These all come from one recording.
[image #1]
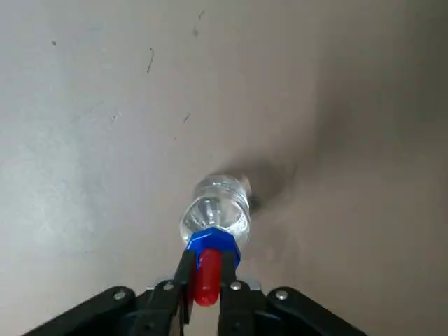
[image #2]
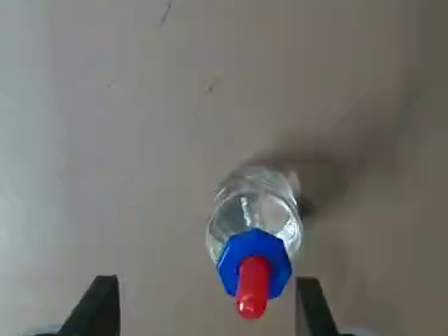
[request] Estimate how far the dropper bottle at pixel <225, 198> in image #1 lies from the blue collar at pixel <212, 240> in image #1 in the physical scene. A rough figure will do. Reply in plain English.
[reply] approx 5 centimeters
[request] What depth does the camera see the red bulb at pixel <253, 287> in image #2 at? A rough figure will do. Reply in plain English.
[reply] It's 22 centimeters away.
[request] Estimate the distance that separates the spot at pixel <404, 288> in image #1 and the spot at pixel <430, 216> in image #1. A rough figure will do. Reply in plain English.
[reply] 9 centimeters
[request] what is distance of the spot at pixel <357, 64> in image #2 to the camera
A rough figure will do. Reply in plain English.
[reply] Depth: 31 centimeters.
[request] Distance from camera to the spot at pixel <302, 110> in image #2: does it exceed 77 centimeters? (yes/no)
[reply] no
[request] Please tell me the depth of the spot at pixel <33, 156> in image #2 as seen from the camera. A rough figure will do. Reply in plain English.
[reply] 33 centimeters from the camera.
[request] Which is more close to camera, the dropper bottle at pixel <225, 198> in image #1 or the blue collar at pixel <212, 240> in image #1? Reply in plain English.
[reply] I'd say the blue collar.
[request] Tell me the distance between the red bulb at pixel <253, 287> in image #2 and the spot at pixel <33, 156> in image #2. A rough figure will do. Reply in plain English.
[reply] roughly 20 centimeters
